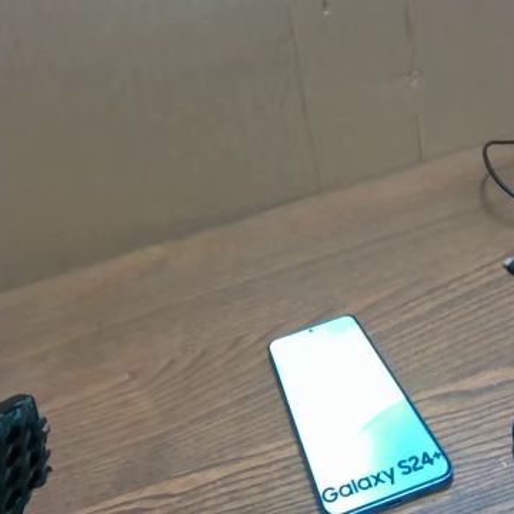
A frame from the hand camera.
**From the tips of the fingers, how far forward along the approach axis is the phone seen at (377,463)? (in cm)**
11.3

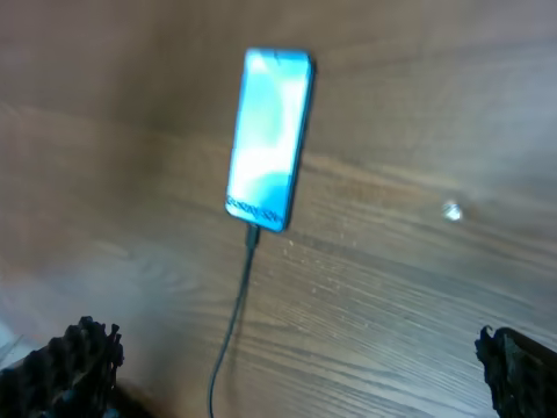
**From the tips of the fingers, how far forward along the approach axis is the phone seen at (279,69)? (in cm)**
28.7

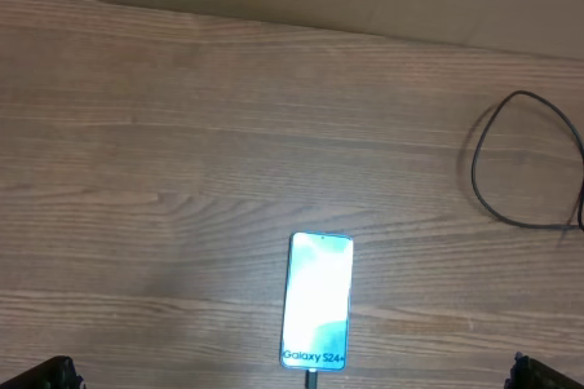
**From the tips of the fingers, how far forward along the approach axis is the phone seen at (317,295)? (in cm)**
34.2

